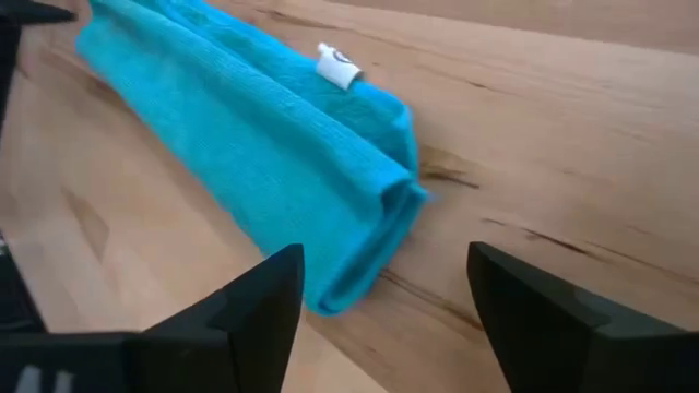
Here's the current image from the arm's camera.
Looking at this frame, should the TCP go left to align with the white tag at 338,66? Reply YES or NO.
YES

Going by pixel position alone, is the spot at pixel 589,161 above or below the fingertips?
Above.

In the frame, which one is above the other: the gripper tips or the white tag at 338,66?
The white tag at 338,66.

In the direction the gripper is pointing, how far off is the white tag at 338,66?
6.2 cm.

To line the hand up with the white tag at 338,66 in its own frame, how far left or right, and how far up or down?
Left 1.7 cm, up 5.6 cm.

